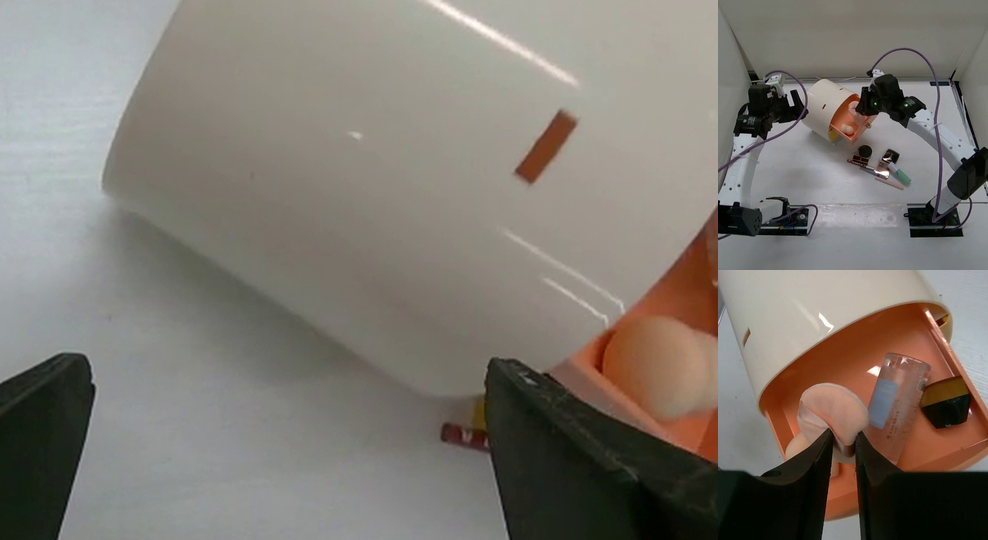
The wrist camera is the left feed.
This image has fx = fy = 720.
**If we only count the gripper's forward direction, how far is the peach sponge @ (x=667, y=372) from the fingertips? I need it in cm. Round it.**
about 6cm

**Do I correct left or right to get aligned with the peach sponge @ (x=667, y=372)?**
right

